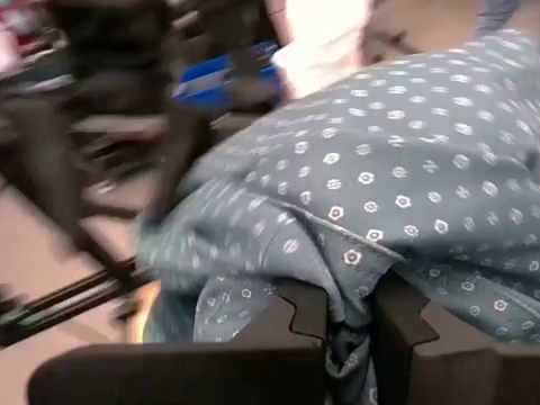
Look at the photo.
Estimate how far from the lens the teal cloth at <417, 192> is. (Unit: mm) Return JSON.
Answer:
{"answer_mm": 82}
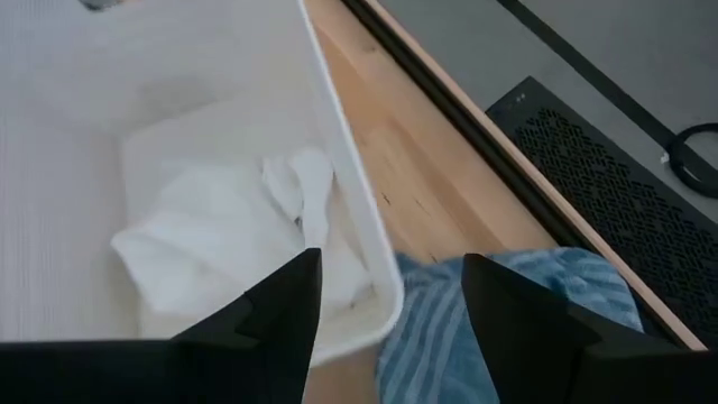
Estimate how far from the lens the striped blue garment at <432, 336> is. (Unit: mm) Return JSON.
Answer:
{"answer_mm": 311}
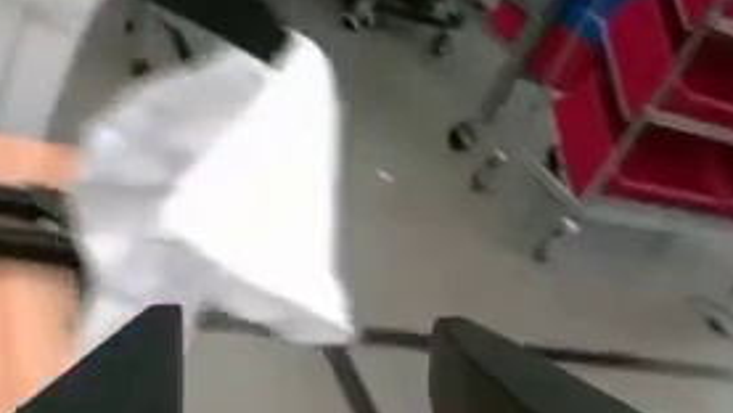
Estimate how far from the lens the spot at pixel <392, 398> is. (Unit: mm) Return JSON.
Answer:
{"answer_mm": 2160}
